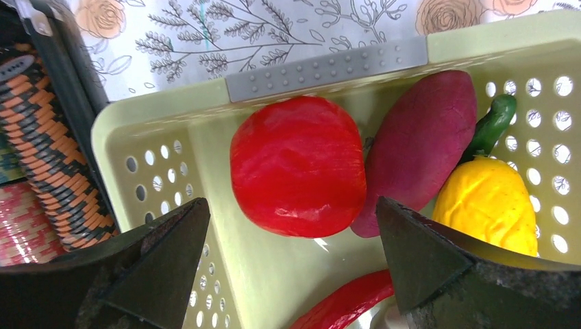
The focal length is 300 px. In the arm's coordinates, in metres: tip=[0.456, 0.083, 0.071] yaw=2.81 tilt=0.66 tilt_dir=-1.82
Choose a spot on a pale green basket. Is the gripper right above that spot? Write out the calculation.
Pale green basket: pixel (269, 273)
Spot straight below the gripper: (291, 204)
Error right in the image ~ -0.023 m
Error up in the image ~ -0.082 m
Image right, in the arm's axes = (cos(yaw), sin(yaw)) = (cos(2.81), sin(2.81)) = (-0.946, 0.326)
Image up, in the arm's axes = (-sin(yaw), cos(yaw)) = (-0.326, -0.946)
Move = error right * image right + error up * image up = -0.023 * (-0.946, 0.326) + (-0.082) * (-0.326, -0.946) = (0.048, 0.070) m
New position = tip + move = (0.456, 0.083) + (0.048, 0.070) = (0.504, 0.153) m
Length of the move = sqrt(0.048**2 + 0.070**2) = 0.085 m
Lined up (within 0.02 m)? 0.085 >= 0.02, so no
